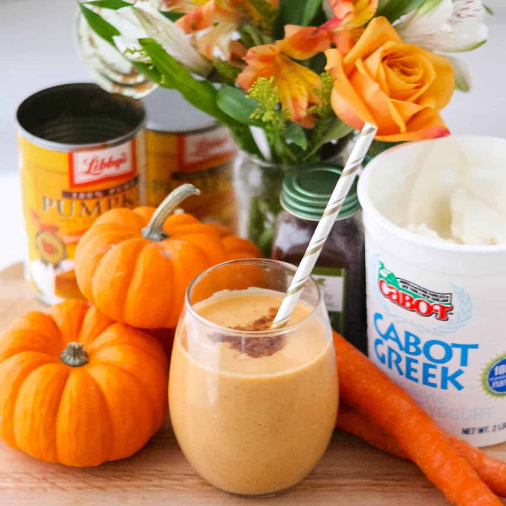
<question>between the paper drinking straw near [325, 224] and the open can near [74, 174] which is further from camera</question>
<answer>The open can</answer>
<question>Need depth of the second can near [189, 158] from the camera.</question>
<answer>82 cm</answer>
<question>please estimate depth for the bottle with green label near [335, 250]</question>
<answer>71 cm</answer>
<question>Estimate how far from the lens the spot at [190, 141] is.</question>
<answer>81 cm</answer>
<question>For this image, determine the depth of the spot at [279, 74].</question>
<answer>69 cm</answer>
<question>the camera and the spot at [185, 15] less than 100 cm apart?</question>
<answer>Yes</answer>
<question>Camera distance of the mini orange pumpkin near [149, 260]?</question>
<answer>69 cm</answer>
